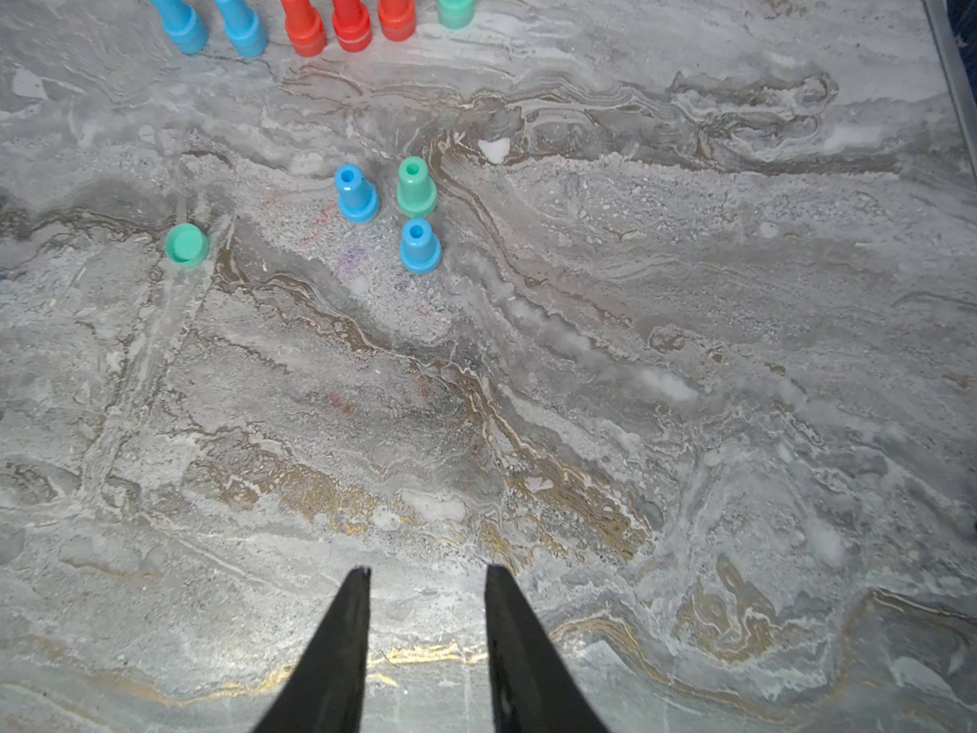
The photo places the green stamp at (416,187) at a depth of ten inches.
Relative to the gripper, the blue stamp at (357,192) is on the left.
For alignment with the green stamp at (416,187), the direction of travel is left.
